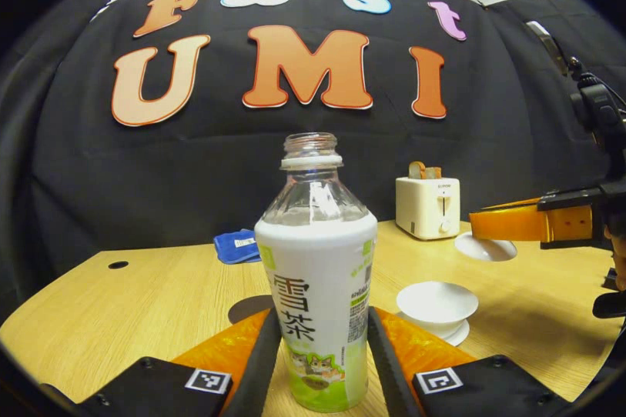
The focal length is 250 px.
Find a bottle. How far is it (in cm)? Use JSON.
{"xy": [316, 227], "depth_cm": 9.1}
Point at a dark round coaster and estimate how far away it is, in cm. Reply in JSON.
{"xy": [254, 304], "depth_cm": 29.6}
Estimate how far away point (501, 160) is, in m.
0.79
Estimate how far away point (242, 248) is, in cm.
51.7
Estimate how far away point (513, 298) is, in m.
0.23
